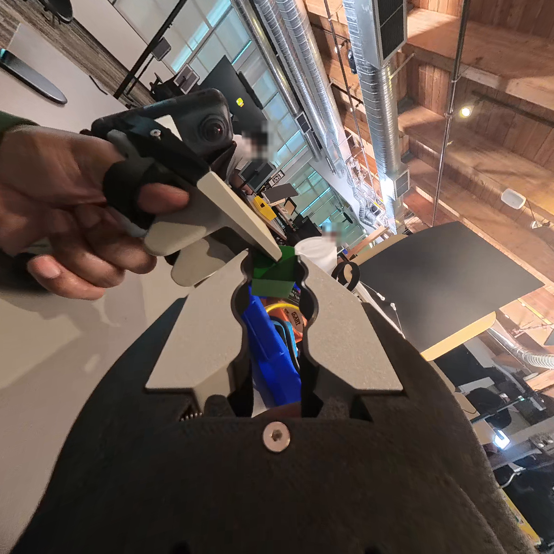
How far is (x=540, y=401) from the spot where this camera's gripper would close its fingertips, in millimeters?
1837

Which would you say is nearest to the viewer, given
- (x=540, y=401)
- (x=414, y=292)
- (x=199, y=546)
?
(x=199, y=546)

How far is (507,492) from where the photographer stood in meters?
2.14

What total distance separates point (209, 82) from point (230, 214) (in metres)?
6.10

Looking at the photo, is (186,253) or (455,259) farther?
(455,259)

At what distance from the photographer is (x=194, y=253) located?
0.577 feet

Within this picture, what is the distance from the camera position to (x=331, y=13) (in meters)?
3.29

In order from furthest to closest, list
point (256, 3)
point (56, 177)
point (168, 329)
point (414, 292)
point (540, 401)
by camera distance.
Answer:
point (256, 3)
point (540, 401)
point (414, 292)
point (56, 177)
point (168, 329)

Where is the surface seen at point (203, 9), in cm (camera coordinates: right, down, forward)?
(-144.9, -527.4, 458.5)

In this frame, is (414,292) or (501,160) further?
(501,160)

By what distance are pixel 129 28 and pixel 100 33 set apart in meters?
0.51

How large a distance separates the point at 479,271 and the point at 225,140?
73.8 cm

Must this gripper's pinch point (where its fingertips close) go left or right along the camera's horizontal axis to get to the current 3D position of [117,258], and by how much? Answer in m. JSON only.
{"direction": "left", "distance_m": 0.104}

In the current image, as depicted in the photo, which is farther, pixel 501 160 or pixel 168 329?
pixel 501 160

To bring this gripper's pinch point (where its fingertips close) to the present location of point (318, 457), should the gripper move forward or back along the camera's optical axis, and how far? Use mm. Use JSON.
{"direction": "back", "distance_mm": 105}

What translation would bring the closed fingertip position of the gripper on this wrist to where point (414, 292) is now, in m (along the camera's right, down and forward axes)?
(0.378, 0.058, 0.482)

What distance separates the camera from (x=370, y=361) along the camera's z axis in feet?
0.23

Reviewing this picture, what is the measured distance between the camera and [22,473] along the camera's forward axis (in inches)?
4.18

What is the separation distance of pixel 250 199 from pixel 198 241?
2690 millimetres

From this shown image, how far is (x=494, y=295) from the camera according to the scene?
0.58 m

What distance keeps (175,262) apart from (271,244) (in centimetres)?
8.5

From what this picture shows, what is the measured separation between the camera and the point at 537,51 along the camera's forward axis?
1.94m

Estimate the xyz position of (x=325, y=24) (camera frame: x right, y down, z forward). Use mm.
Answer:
(827, -4326, 3976)

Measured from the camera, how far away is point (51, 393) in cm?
13.2

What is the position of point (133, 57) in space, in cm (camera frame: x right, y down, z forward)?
(-271.6, -415.1, 439.7)

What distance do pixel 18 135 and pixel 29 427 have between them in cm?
15.4

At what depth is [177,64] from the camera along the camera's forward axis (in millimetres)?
4883
